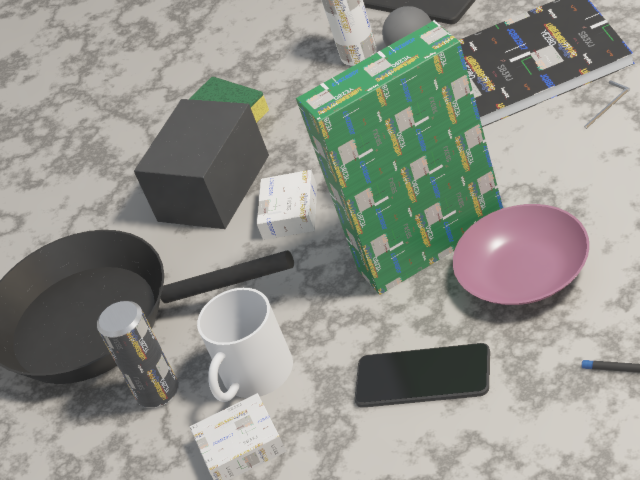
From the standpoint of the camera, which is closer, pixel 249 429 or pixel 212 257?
pixel 249 429

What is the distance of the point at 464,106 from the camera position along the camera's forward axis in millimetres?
1753

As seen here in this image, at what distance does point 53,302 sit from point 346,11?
548mm

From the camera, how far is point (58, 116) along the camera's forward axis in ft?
7.487

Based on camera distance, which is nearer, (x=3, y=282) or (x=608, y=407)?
(x=608, y=407)

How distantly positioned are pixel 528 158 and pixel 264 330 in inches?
17.05

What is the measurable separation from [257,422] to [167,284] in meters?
0.256

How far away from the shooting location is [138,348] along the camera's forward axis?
1750 mm

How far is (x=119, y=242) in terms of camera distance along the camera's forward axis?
199.3cm

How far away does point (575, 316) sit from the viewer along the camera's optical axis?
1.747 meters

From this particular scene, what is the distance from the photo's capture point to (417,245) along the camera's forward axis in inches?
72.25

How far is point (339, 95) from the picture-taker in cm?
168.8

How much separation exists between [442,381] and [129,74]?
82.2cm

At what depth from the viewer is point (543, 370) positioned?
1704mm

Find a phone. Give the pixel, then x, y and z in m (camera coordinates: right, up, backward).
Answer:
[423,375], at (0.114, -0.149, -1.734)

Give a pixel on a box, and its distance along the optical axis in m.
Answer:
(403, 154), 1.749 m

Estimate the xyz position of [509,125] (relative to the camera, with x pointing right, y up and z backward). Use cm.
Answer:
(24.1, 14.6, -200.3)

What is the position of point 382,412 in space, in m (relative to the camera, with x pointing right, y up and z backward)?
(0.068, -0.189, -1.723)
